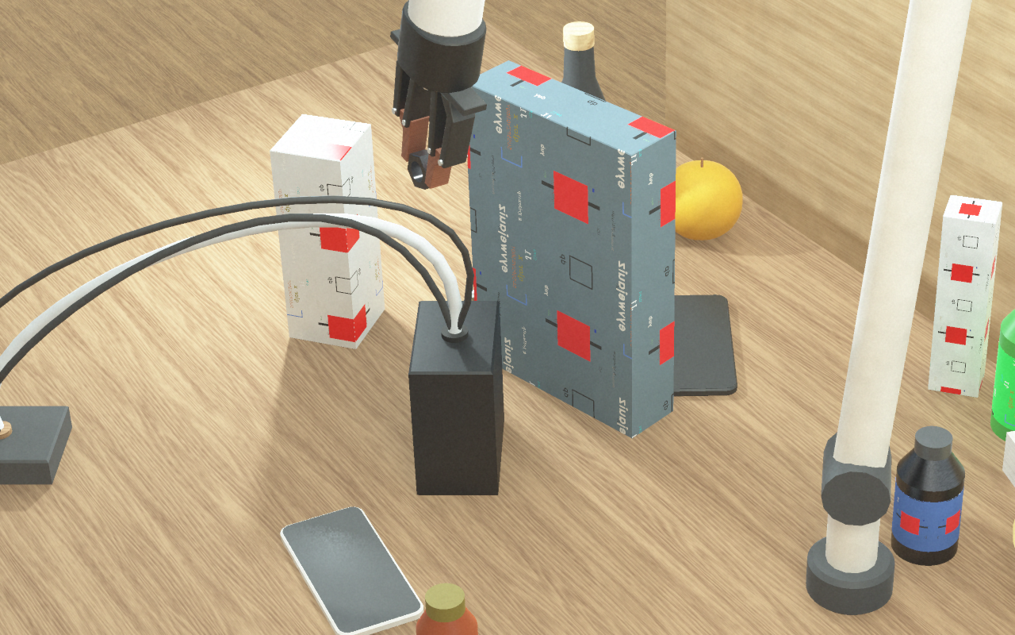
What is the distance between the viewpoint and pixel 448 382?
1.87 m

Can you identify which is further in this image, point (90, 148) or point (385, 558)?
point (90, 148)

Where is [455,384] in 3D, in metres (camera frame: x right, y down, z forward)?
(-0.044, 0.056, 1.867)

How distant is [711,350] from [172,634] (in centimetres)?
59.5

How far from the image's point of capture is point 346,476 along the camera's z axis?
6.438 feet

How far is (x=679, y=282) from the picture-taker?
220.7 cm

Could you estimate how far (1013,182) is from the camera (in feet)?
7.93

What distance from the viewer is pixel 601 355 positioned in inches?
77.74

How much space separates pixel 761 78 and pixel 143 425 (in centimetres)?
105.3

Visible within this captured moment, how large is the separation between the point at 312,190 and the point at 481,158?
17.0 cm

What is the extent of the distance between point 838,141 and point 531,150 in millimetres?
838

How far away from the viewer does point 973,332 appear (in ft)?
6.54

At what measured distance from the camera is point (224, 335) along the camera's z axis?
215.6 cm

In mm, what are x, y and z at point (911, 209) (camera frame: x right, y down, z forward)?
(289, -77, 1587)

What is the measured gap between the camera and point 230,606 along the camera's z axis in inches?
71.75

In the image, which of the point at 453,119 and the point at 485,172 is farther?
the point at 485,172

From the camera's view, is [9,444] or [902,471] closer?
[902,471]
